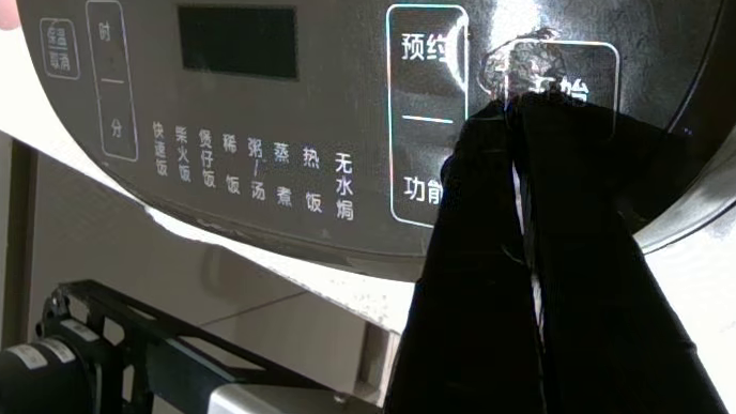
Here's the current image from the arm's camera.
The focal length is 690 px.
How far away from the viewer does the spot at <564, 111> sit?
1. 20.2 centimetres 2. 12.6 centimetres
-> 2
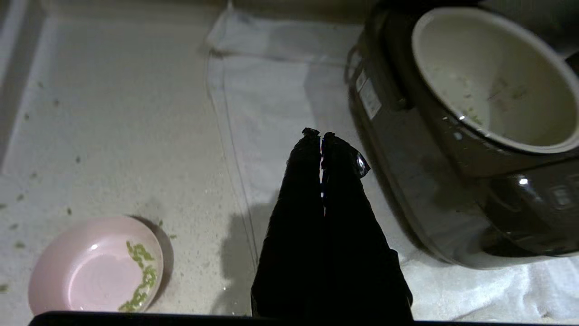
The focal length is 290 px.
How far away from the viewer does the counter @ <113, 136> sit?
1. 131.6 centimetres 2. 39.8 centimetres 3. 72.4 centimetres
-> 2
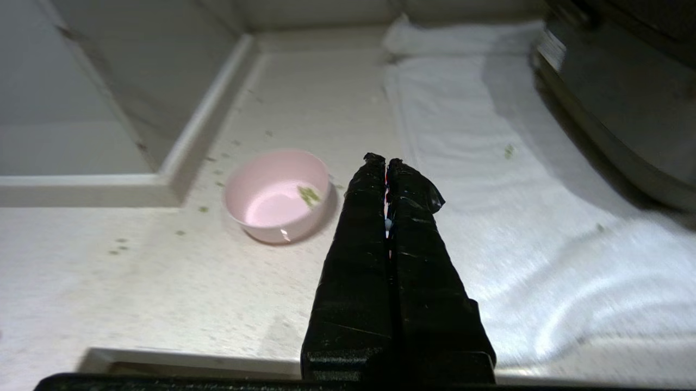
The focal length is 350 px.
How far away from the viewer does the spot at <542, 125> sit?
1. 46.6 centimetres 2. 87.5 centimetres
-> 1
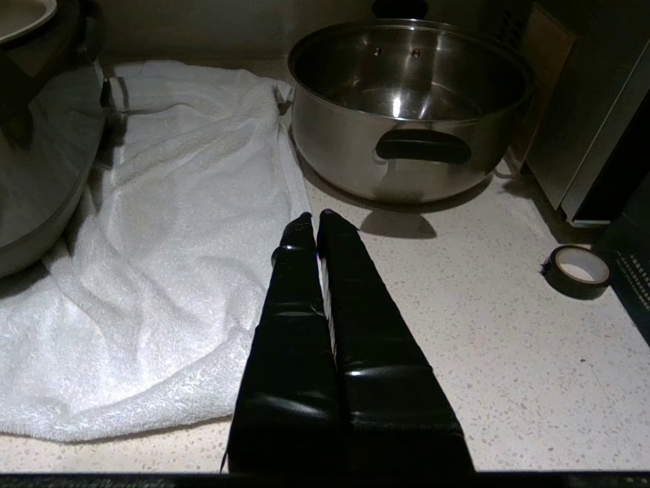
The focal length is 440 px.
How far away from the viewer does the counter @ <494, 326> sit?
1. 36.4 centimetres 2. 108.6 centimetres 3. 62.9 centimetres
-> 1
